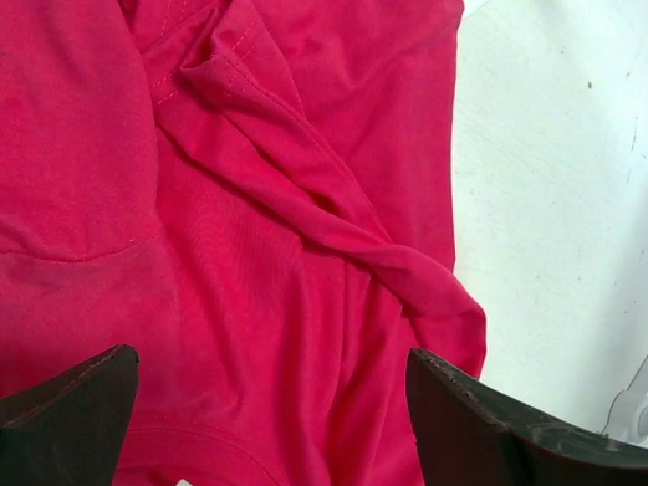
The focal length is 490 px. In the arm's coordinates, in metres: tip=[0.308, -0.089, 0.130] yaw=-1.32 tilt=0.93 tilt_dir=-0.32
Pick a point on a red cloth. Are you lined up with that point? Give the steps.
Red cloth: pixel (200, 183)
Going straight down, the gripper lands at: (150, 313)
Gap right in the image ~ 0.027 m
Gap up in the image ~ 0.061 m
Image right, in the arm's axes = (cos(yaw), sin(yaw)) = (cos(-1.32), sin(-1.32)) = (0.248, -0.969)
Image up, in the arm's axes = (-sin(yaw), cos(yaw)) = (0.969, 0.248)
Move = gap right * image right + gap up * image up = 0.027 * (0.248, -0.969) + 0.061 * (0.969, 0.248) = (0.066, -0.011) m
New position = tip + move = (0.308, -0.089) + (0.066, -0.011) = (0.374, -0.100) m
Length of the move = sqrt(0.066**2 + (-0.011)**2) = 0.067 m
Lined up (within 0.02 m)? 0.067 >= 0.02, so no
